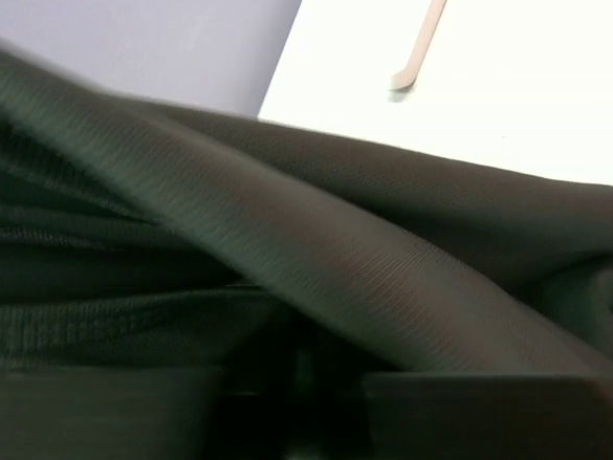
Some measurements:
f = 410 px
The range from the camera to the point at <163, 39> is 598 millimetres.
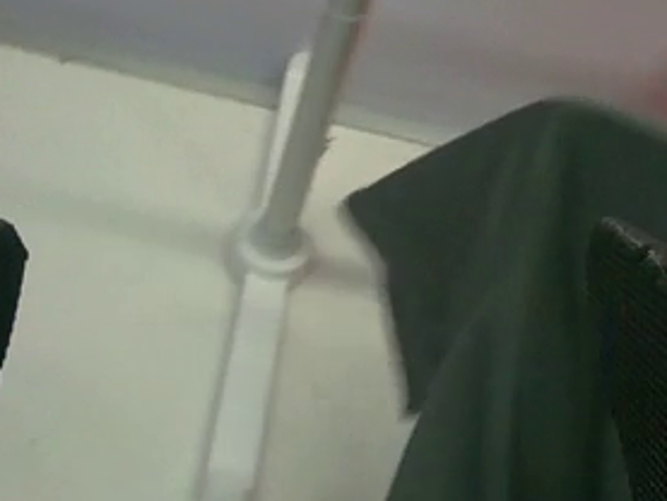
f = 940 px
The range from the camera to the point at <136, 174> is 712 millimetres.
